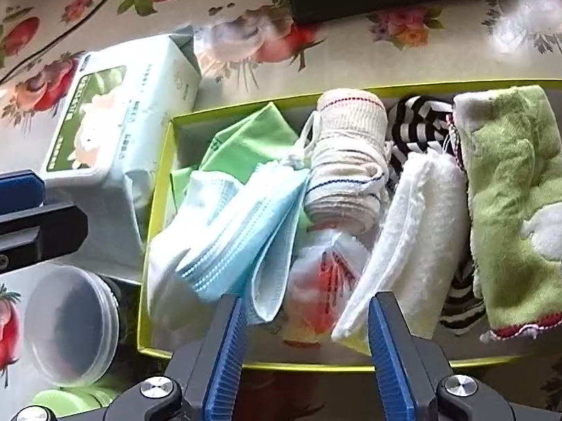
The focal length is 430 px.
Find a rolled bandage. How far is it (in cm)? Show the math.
Pixel: (349, 155)
Opposite edges: (309, 164), (390, 169)
Span in pixels = √((390 - 309)² + (169 - 164)²) = 81 px
Physical span ≈ 4.2 cm
Distance = focal length × physical span / span in pixels = 430 × 4.2 / 81 = 22.3 cm
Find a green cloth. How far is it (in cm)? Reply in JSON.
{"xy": [250, 140], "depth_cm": 25.2}
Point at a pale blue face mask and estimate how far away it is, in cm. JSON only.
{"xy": [235, 237], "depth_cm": 18.6}
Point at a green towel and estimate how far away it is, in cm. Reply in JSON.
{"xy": [525, 210], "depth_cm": 16.1}
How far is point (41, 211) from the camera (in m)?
0.125
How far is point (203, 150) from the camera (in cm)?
28.0
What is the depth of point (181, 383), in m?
0.083
